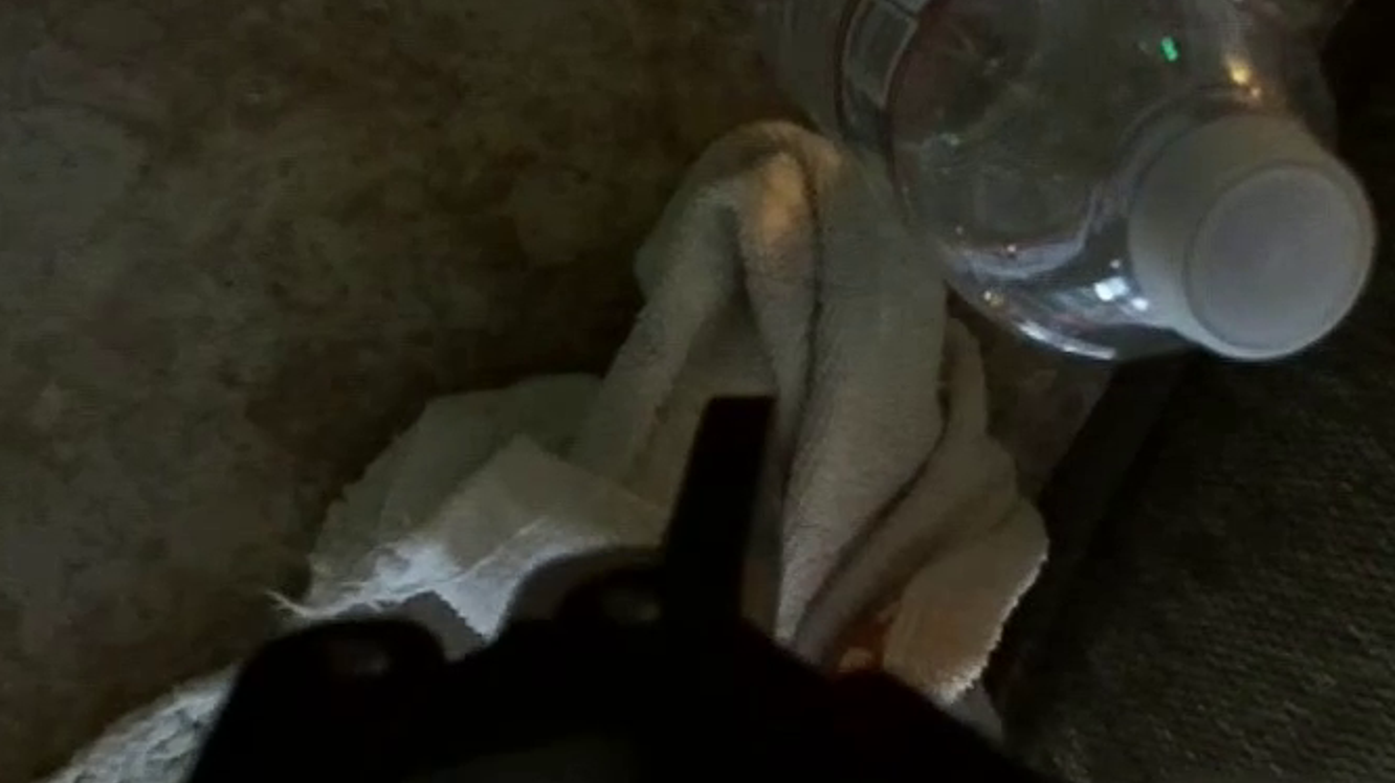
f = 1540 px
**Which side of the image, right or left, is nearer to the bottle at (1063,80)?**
right

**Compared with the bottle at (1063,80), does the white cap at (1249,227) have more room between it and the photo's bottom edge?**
no

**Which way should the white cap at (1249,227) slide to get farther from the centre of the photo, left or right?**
right

